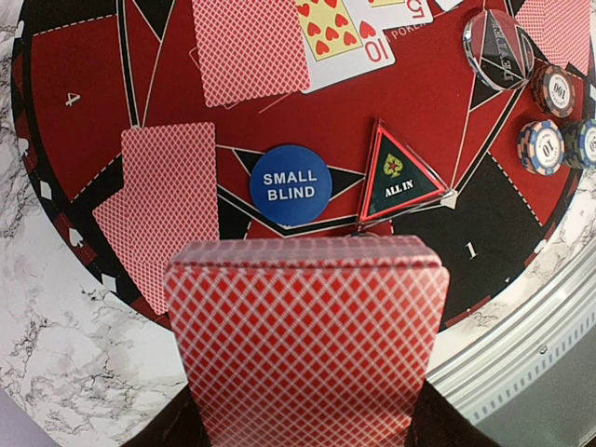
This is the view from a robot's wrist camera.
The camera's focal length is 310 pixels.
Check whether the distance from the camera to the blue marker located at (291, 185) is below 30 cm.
yes
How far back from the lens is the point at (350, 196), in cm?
19.3 cm from the camera.
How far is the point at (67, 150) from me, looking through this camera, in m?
Depth: 0.170 m.
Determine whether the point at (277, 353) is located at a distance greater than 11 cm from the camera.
no
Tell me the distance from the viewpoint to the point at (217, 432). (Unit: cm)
It's roughly 7.8 cm from the lens.
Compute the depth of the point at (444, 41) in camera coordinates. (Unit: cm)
Maybe 16.9 cm.
